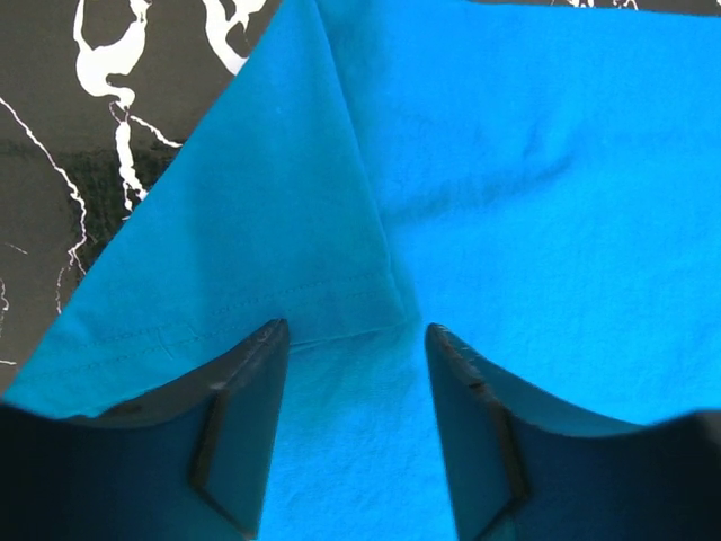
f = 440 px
Prompt: Distance of point [216, 167] relative to point [569, 126]? In cm, please.
Response: Approx. 12.6 cm.

Prompt: Distance of point [179, 264] relative to point [85, 165]? In cm, please.
Response: Approx. 4.1 cm.

Prompt: Distance of point [631, 203] relative to point [690, 111]? In cm, please.
Response: Approx. 4.2 cm.

Prompt: the camera and point [569, 126] more than 8 cm apart?
Response: Yes.

Prompt: For point [531, 296] and point [85, 165], which is farther from the camera?
Response: Point [531, 296].

